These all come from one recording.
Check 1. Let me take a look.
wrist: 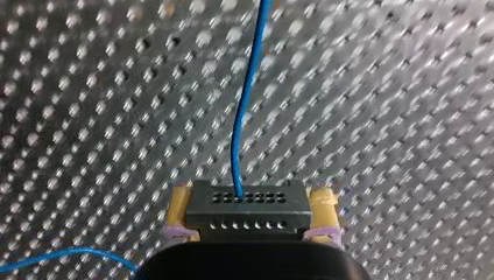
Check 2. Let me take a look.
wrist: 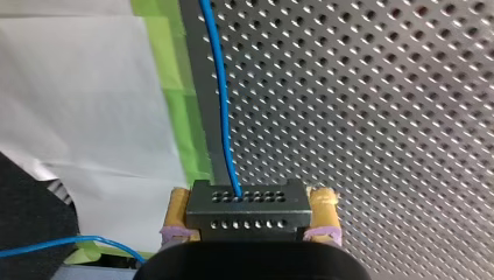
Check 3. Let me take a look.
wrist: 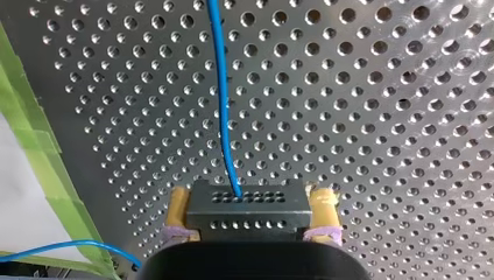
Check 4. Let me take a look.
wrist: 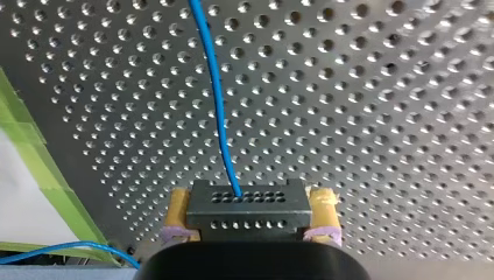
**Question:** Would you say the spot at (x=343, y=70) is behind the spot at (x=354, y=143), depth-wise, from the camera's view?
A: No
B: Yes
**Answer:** A

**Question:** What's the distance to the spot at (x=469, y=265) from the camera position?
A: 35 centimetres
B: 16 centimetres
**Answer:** A

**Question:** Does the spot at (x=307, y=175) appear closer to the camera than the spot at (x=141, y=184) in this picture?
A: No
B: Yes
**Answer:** B

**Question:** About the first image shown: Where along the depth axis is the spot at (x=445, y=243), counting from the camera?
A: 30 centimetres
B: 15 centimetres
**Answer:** A

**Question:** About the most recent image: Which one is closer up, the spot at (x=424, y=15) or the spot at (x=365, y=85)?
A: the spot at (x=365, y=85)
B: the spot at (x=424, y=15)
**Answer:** B

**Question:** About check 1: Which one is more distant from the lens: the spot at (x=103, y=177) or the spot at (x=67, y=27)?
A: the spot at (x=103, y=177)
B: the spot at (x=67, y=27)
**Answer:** A

